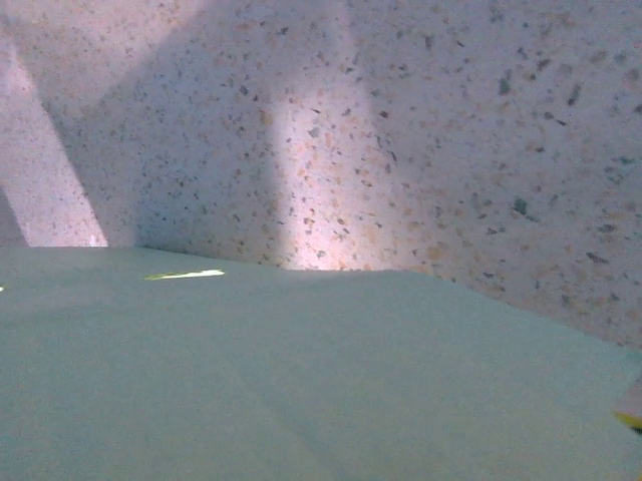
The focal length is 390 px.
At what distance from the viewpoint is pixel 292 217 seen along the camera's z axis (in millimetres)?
149

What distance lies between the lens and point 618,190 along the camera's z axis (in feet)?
0.29

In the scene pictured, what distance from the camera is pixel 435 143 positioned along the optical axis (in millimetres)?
113

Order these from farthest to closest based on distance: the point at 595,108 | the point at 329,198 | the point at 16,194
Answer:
the point at 16,194, the point at 329,198, the point at 595,108

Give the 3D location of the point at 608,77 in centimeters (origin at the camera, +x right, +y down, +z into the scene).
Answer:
(6.4, -3.8, 8.8)

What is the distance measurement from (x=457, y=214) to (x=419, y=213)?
1.2 centimetres

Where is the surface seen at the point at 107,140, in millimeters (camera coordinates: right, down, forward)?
(-125, -61, 228)

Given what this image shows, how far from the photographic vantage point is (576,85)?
9.1 centimetres

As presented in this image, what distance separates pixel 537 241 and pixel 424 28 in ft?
0.22

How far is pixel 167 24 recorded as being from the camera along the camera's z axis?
0.18m

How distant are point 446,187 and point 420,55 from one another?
0.127 ft

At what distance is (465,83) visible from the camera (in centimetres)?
10.6

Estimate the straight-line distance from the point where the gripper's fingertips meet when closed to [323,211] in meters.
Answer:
0.07

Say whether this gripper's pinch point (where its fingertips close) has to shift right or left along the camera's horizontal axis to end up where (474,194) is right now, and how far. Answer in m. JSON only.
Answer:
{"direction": "right", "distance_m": 0.041}

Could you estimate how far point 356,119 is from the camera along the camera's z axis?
0.418 ft

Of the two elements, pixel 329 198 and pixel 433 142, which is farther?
pixel 329 198

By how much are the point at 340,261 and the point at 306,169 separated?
0.04 metres

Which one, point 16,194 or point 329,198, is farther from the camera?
point 16,194

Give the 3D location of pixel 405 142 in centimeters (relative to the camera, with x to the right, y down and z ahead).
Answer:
(2.5, -3.1, 11.8)

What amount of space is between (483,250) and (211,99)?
12.8 centimetres

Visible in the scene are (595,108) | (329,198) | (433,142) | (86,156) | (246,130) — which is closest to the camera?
(595,108)

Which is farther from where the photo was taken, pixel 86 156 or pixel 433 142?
pixel 86 156

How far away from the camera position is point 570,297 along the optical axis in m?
0.10

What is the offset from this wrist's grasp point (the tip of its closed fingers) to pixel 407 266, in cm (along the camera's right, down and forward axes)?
(2.5, -2.8, 3.0)

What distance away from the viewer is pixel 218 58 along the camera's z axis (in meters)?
0.16

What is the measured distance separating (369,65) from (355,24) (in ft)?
0.05
